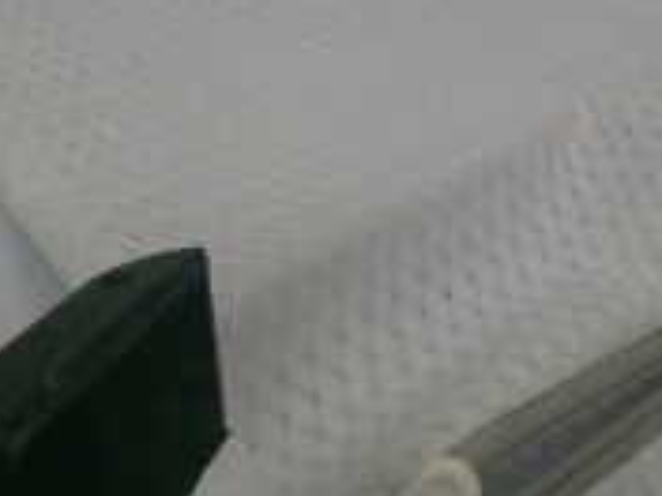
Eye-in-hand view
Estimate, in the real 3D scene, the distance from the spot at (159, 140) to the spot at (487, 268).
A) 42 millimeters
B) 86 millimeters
B
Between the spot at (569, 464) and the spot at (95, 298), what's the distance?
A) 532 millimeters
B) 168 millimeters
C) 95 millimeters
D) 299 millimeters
C
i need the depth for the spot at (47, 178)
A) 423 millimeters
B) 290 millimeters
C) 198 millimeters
C
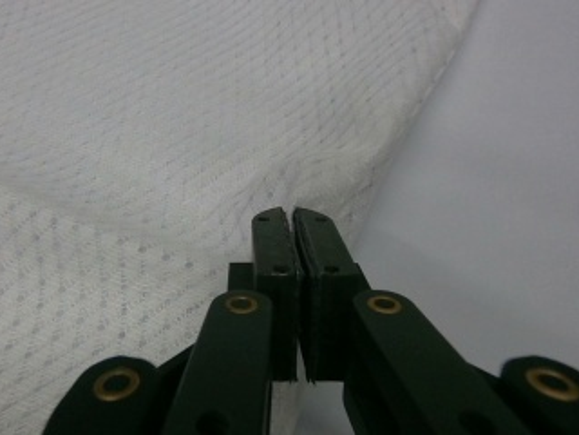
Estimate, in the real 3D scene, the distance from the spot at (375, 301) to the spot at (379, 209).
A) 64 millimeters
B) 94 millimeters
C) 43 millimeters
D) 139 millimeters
A
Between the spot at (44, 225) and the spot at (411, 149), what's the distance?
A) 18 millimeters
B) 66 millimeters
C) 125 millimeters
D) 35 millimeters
C
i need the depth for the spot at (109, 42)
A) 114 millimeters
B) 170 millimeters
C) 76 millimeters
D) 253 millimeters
B
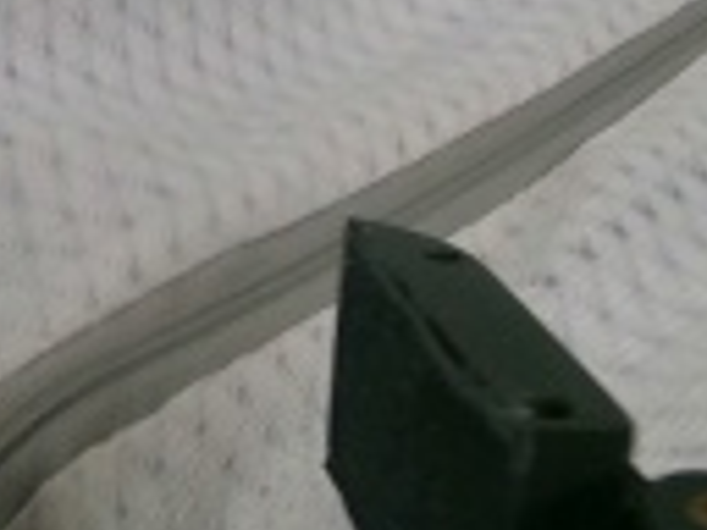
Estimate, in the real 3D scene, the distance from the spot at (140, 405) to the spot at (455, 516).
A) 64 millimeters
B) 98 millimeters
A
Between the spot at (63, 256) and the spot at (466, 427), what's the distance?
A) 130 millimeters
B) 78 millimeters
B
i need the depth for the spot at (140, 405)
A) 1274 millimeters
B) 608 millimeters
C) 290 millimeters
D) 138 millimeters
D
